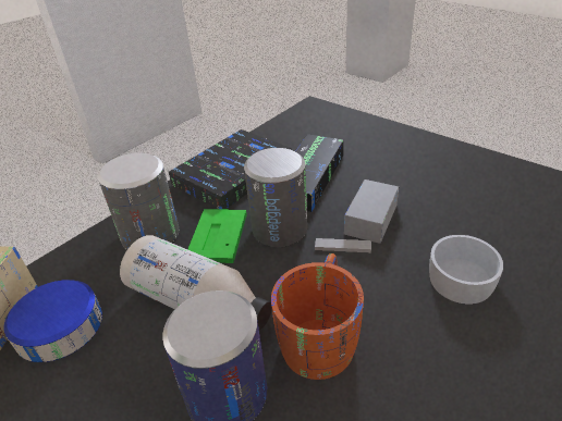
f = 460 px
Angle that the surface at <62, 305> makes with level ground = 0 degrees
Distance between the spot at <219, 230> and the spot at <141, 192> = 118 mm
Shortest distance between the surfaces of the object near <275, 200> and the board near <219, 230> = 14 mm
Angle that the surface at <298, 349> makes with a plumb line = 2 degrees
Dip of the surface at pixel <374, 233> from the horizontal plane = 90 degrees
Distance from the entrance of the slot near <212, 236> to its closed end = 4 mm
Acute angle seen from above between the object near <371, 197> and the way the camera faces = 29 degrees
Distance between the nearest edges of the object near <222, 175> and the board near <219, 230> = 6 mm
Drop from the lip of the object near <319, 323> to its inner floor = 77 mm
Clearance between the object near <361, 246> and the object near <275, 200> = 16 mm
